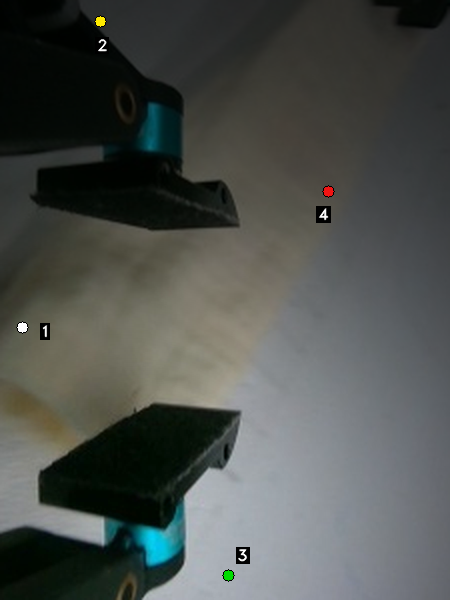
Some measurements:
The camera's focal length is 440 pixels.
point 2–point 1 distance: 10.5 centimeters
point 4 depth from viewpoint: 17.3 centimeters
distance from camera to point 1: 10.5 centimeters
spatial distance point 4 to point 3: 14.6 centimeters
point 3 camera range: 15.6 centimeters
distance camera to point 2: 13.8 centimeters
